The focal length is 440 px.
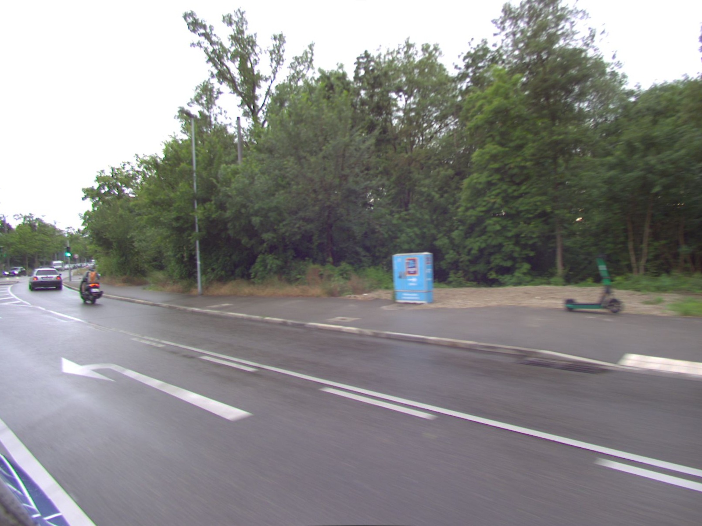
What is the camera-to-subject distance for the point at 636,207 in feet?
50.8

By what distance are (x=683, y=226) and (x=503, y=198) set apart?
700 centimetres

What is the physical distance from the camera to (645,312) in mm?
9632

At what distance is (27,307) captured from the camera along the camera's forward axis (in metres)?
18.6

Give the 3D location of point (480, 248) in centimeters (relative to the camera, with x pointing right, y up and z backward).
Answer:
(563, 61, -1882)

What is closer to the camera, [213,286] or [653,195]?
[653,195]

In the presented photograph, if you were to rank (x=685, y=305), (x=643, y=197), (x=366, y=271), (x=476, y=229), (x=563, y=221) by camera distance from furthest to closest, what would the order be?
(x=476, y=229)
(x=366, y=271)
(x=563, y=221)
(x=643, y=197)
(x=685, y=305)

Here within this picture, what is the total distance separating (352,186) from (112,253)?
23694mm

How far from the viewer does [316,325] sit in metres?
10.6

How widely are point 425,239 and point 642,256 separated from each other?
8.86m

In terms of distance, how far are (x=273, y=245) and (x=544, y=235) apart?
36.2 feet

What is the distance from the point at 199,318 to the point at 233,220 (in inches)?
224

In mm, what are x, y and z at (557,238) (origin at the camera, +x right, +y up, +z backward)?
(8190, 951, -17083)

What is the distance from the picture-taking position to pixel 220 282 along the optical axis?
21.1m

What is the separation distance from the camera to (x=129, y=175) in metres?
72.3

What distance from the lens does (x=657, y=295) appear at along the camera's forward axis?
1181cm

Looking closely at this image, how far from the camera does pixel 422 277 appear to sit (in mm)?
12481

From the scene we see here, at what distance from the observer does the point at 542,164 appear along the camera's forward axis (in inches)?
709

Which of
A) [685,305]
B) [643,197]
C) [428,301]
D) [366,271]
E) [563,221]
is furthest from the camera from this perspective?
[366,271]

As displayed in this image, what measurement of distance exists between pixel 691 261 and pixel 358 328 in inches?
519

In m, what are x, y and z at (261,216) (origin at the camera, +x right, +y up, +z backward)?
(-3.68, 1.85, -18.07)

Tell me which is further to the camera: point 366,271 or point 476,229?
point 476,229

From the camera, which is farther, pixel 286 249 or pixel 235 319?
pixel 286 249
